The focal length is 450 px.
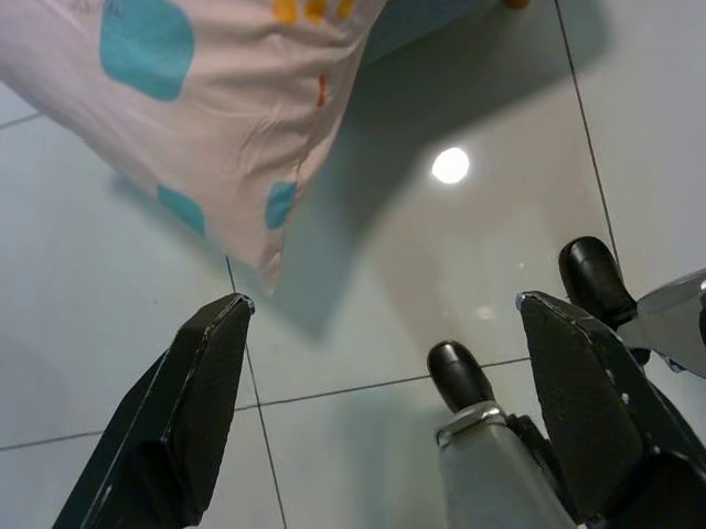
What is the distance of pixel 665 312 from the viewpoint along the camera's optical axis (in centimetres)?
42.2

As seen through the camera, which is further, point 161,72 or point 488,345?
point 488,345

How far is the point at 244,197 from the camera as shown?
0.306 m

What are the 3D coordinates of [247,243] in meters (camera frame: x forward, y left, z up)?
(0.334, 0.080, 0.014)

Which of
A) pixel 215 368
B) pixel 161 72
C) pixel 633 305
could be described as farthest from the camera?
pixel 633 305

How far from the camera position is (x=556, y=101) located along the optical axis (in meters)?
0.610

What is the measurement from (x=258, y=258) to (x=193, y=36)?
0.156m

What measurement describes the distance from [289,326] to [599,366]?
2.064 feet

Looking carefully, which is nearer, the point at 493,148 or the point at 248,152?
the point at 248,152

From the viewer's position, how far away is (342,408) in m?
0.661

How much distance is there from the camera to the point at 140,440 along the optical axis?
6.6 centimetres

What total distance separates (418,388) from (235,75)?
500mm

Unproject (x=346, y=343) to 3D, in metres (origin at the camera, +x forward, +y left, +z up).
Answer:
(0.665, 0.014, -0.119)

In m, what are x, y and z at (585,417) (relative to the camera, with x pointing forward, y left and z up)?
(0.082, -0.042, -0.028)

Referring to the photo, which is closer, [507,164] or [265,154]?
[265,154]

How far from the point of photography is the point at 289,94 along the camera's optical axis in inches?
11.00

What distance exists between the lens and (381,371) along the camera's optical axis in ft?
2.141

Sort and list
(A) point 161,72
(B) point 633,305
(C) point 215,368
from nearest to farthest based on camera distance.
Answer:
(C) point 215,368 < (A) point 161,72 < (B) point 633,305

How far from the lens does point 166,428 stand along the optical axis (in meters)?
0.068

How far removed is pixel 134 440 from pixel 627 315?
607mm

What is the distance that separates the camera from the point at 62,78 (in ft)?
0.943

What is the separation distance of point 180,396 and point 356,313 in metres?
0.593

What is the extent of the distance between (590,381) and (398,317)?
1.883 feet
